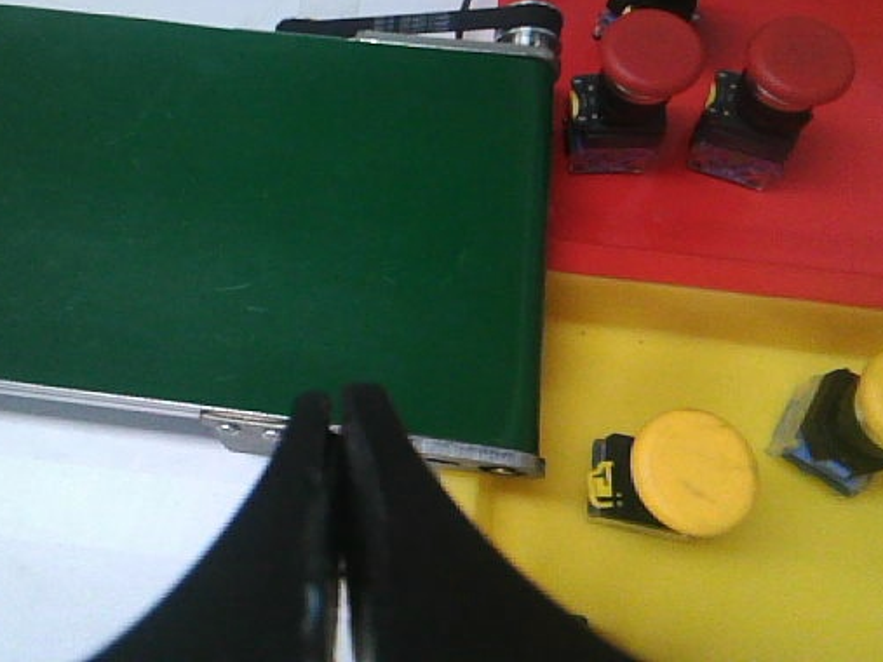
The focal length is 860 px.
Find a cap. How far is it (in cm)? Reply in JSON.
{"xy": [692, 462], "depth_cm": 26.4}
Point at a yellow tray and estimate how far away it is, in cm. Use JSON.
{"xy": [796, 584], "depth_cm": 31.7}
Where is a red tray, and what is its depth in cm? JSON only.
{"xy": [812, 236], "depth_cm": 37.0}
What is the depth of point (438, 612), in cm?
6.6
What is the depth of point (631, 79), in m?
0.32
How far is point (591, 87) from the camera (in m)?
0.35
